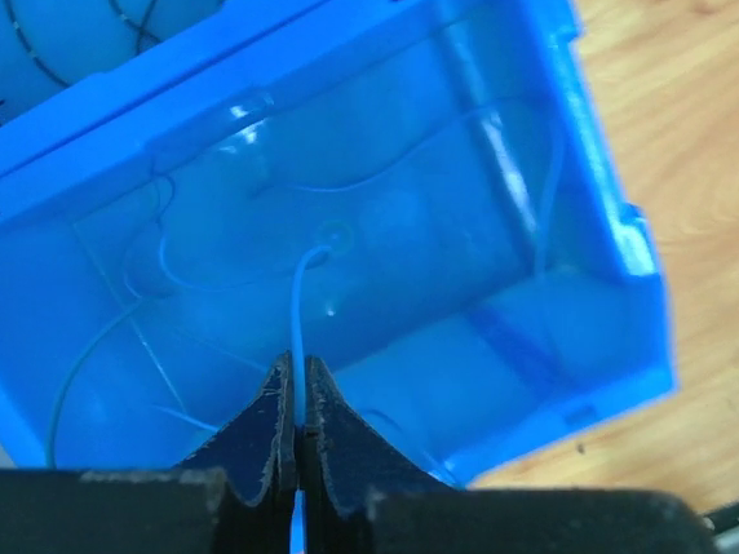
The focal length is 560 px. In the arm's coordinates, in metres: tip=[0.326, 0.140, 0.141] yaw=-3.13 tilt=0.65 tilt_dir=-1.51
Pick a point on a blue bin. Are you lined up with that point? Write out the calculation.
Blue bin: pixel (357, 120)
Where the gripper would land, going straight down: (309, 273)
Offset right in the picture ≈ 0.021 m
Offset up in the picture ≈ 0.072 m
Picture right, in the arm's axes = (cos(yaw), sin(yaw)) = (cos(-3.13), sin(-3.13)) = (-1.000, -0.012)
Picture up, in the arm's axes = (-sin(yaw), cos(yaw)) = (0.012, -1.000)
Move = offset right × picture right + offset up × picture up = 0.021 × (-1.000, -0.012) + 0.072 × (0.012, -1.000) = (-0.020, -0.072) m
Goal = tip + move = (0.326, 0.140) + (-0.020, -0.072) = (0.306, 0.068) m
Distance to move = √((-0.020)² + (-0.072)²) = 0.075 m
Lined up (within 0.02 m)? 0.075 ≥ 0.02, so no
